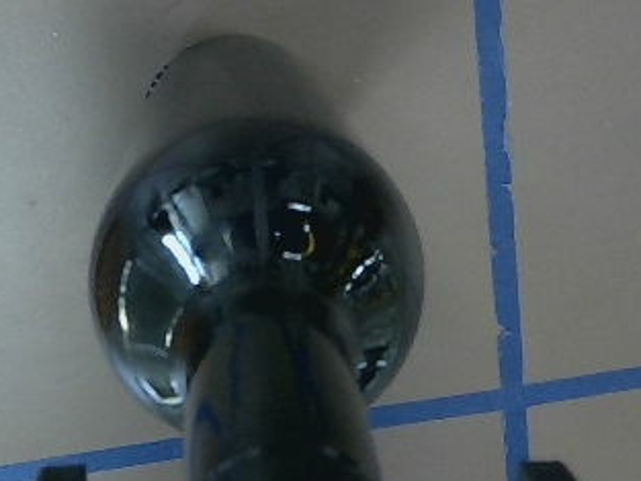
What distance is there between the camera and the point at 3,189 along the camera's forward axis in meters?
0.35

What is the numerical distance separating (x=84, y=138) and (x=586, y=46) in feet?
0.62

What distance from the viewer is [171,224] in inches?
7.61

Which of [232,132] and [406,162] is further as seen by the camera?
[406,162]

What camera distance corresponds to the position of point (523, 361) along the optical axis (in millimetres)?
399

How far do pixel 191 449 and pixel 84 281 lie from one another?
8.94 inches

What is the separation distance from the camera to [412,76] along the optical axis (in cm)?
35.2

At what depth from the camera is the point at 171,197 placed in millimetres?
196

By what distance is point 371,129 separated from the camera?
35.7 cm

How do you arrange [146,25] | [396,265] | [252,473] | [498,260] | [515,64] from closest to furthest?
[252,473]
[396,265]
[146,25]
[515,64]
[498,260]

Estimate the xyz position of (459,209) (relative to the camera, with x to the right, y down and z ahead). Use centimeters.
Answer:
(5.3, -1.2, 37.3)

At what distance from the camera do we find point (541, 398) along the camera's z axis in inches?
15.97

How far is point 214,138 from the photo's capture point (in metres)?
0.21

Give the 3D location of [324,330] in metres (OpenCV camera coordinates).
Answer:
(0.001, 0.016, 0.172)

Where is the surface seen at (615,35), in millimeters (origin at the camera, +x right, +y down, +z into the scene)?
(108, -75, 356)

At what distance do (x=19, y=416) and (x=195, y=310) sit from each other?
225 millimetres

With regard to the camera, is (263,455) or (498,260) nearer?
(263,455)

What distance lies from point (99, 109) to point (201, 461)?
22.6cm

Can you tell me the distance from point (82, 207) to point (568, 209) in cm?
18.6

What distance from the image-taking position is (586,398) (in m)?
0.41

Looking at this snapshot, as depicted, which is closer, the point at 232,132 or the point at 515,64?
the point at 232,132

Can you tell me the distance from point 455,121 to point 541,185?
0.141 feet

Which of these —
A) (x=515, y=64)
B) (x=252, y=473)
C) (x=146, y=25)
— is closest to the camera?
(x=252, y=473)
